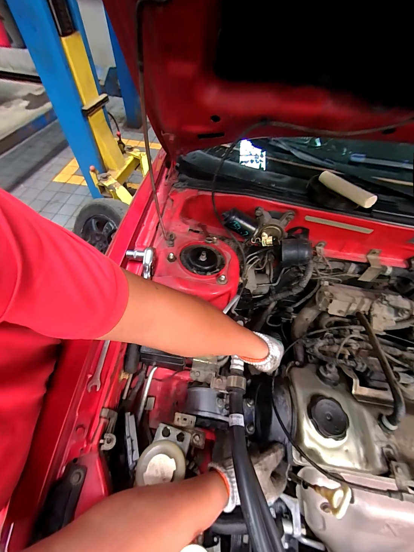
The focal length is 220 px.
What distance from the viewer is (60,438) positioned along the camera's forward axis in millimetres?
317

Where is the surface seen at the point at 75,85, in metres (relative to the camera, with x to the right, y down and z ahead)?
(-0.837, -1.210, 1.371)

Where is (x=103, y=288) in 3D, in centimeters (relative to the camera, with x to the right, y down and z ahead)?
(-10.1, 1.2, 21.2)

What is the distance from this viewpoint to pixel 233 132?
0.482m

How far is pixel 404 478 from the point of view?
330 millimetres

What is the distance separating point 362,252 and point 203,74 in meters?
0.597

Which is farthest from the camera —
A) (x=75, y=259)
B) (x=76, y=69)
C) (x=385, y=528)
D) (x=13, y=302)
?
(x=76, y=69)

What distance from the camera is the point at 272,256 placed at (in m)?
0.720

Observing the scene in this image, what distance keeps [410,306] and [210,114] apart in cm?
65.9

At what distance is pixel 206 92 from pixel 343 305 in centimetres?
55.9

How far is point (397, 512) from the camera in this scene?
0.395 metres

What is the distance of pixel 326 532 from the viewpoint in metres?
0.429

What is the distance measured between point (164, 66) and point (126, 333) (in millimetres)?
433

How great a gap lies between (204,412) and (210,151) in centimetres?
68.7

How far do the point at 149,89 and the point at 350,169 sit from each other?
21.78 inches

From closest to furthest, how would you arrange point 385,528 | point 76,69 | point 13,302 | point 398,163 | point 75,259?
point 13,302 → point 75,259 → point 385,528 → point 398,163 → point 76,69

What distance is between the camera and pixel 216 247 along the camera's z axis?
21.48 inches

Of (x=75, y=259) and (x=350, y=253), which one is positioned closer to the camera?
(x=75, y=259)

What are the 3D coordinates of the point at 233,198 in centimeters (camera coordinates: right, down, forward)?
(7.3, -21.2, 59.3)

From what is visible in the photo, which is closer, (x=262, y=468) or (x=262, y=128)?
(x=262, y=468)

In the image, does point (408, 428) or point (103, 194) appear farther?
point (103, 194)

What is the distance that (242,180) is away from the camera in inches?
23.29

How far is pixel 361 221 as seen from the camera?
0.537 meters
